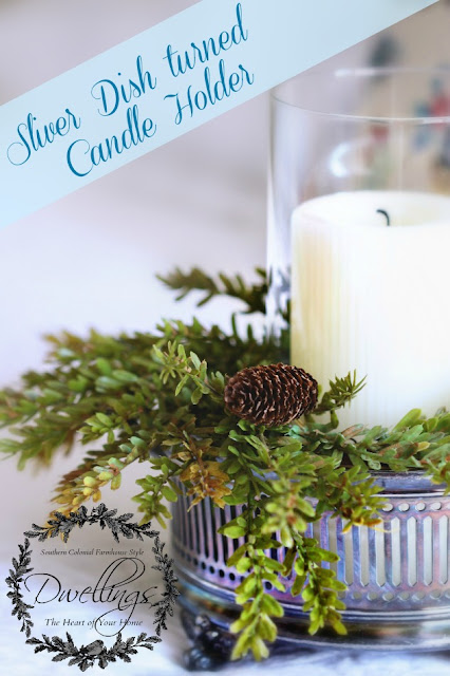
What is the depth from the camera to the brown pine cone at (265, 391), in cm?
60.2
